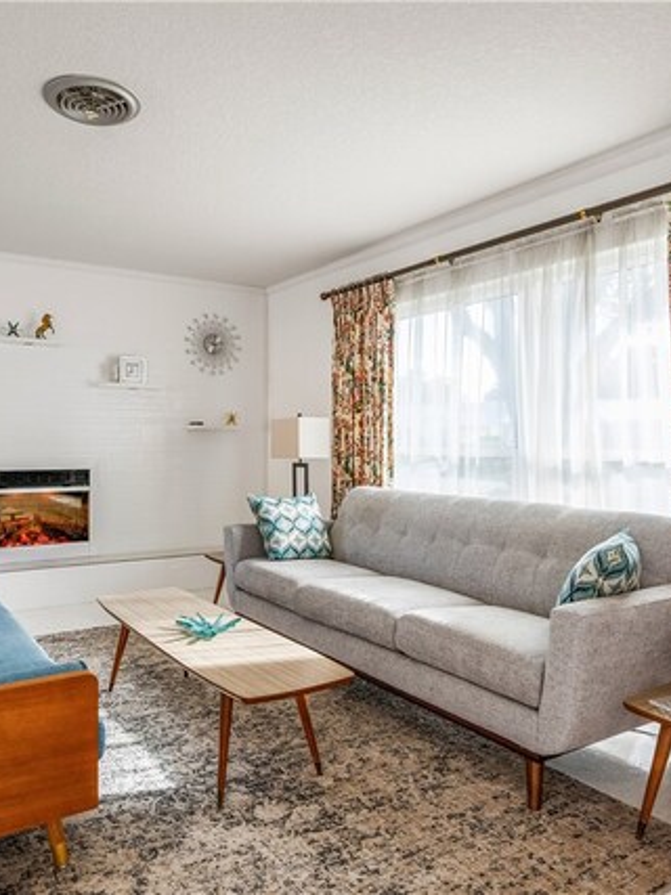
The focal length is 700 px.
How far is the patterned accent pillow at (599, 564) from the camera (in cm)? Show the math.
Edge pixels: (557, 595), (641, 580)
Actual span ~ 30.8 cm
Apparent span = sqrt((641 - 557)**2 + (595 - 580)**2) = 85 px
Distance from the camera = focal length * actual span / apparent span = 700 * 30.8 / 85 = 253.6 cm
